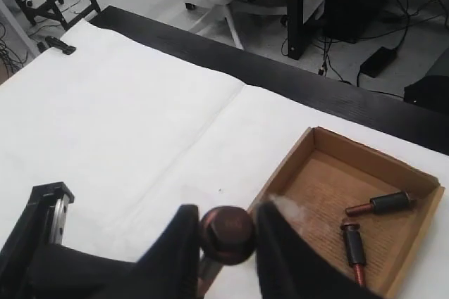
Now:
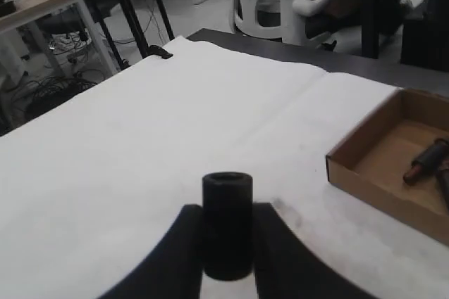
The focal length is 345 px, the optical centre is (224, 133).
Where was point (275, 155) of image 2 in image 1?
[194, 201]
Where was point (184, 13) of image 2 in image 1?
out of view
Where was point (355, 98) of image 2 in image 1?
[272, 123]
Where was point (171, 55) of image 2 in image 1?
[74, 49]
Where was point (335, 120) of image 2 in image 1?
[253, 152]
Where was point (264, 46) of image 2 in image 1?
[179, 40]
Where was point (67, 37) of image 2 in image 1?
out of view
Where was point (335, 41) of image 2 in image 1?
out of view
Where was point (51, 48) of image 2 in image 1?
out of view
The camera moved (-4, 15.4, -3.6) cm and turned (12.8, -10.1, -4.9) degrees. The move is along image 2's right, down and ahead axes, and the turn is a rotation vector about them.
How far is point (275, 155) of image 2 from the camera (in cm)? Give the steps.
In image 1: (194, 201)
Lens distortion: small
Corrected for the turn = (194, 201) rotated by (-12.8, 10.1, 4.9) degrees = (246, 286)
Shift in y = 286 - 155 = 131 px
Pixels from centre = 286 - 133 = 153 px
Depth = (focal length * move down - pixels from centre * move ahead) / shift = (345 * 15.4 - 153 * (-3.6)) / 131 = (5313 - (-550.8)) / 131 = 5863.8 / 131 = 44.8 cm
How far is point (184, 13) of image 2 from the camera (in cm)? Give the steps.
In image 1: out of view, so can't triangulate
Depth ~ 339.7 cm
